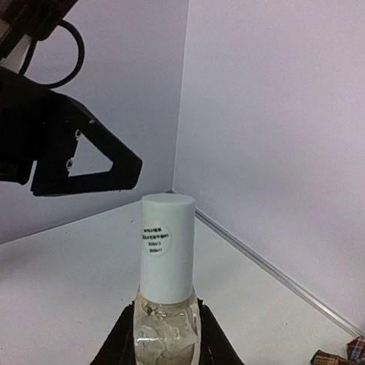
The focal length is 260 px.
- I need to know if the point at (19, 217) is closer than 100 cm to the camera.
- Yes
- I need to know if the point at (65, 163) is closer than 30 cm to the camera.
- Yes
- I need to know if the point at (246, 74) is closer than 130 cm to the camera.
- Yes
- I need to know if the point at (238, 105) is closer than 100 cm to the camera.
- Yes
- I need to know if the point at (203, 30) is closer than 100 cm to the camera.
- Yes
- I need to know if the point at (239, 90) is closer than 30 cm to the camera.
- No
